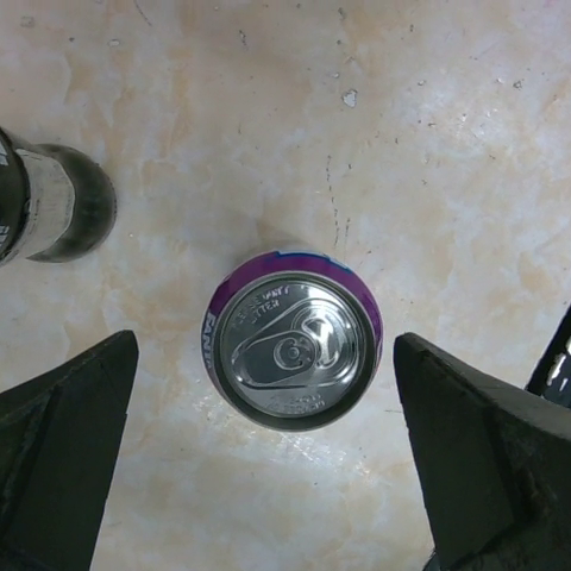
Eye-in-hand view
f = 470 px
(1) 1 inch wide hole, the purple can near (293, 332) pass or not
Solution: no
